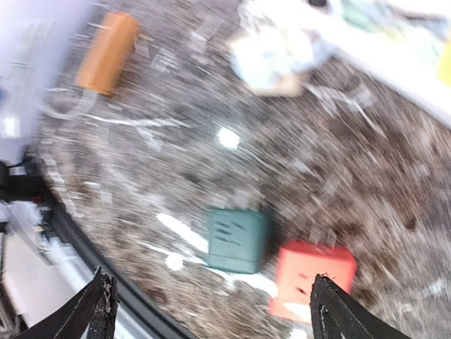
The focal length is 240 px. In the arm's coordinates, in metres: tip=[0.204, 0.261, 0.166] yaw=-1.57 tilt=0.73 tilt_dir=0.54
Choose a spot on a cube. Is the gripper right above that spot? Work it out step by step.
Cube: at (238, 236)
Where the gripper would land: (283, 244)
Gap right in the picture ~ -0.028 m
Gap up in the picture ~ 0.014 m
Picture right, in the arm's axes = (cos(yaw), sin(yaw)) = (cos(-1.57), sin(-1.57)) = (0.001, -1.000)
Picture up, in the arm's axes = (-sin(yaw), cos(yaw)) = (1.000, 0.001)
Move = gap right * picture right + gap up * picture up = -0.028 * (0.001, -1.000) + 0.014 * (1.000, 0.001) = (0.014, 0.028) m
Target = tip + move = (0.204, 0.261) + (0.014, 0.028) = (0.218, 0.289) m
Distance to move = sqrt(0.014**2 + 0.028**2) = 0.031 m
Lined up (within 0.02 m)? 0.031 >= 0.02, so no
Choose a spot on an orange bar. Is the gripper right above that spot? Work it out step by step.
Orange bar: at (102, 66)
Where the gripper would land: (283, 244)
Gap right in the picture ~ -0.283 m
Gap up in the picture ~ 0.275 m
Picture right, in the arm's axes = (cos(yaw), sin(yaw)) = (cos(-1.57), sin(-1.57)) = (0.001, -1.000)
Picture up, in the arm's axes = (-sin(yaw), cos(yaw)) = (1.000, 0.001)
Move = gap right * picture right + gap up * picture up = -0.283 * (0.001, -1.000) + 0.275 * (1.000, 0.001) = (0.275, 0.283) m
Target = tip + move = (0.204, 0.261) + (0.275, 0.283) = (0.479, 0.544) m
Distance to move = sqrt(0.275**2 + 0.283**2) = 0.395 m
Lined up (within 0.02 m)? 0.395 >= 0.02, so no
